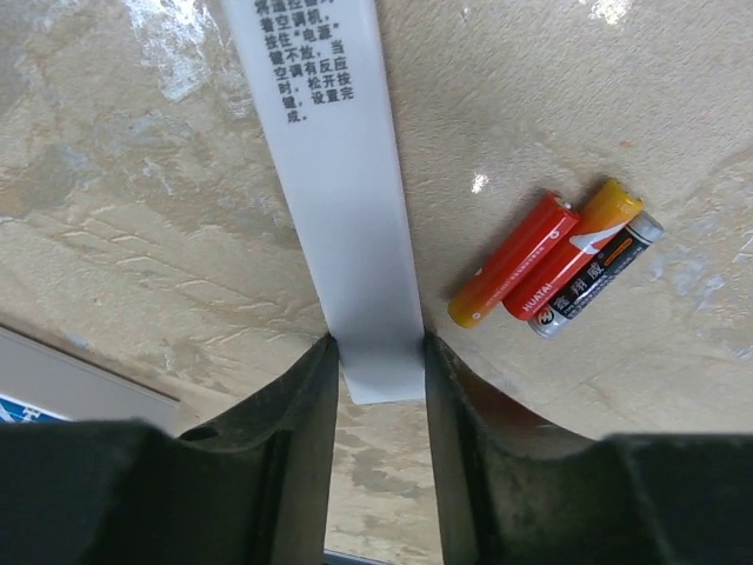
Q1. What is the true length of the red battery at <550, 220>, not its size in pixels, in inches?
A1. ~1.7 inches

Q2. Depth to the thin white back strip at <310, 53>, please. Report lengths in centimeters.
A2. ~8.8 centimeters

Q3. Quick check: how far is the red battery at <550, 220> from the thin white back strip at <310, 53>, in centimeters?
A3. ~6.5 centimeters

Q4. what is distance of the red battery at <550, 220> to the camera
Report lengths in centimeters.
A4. ~11.1 centimeters

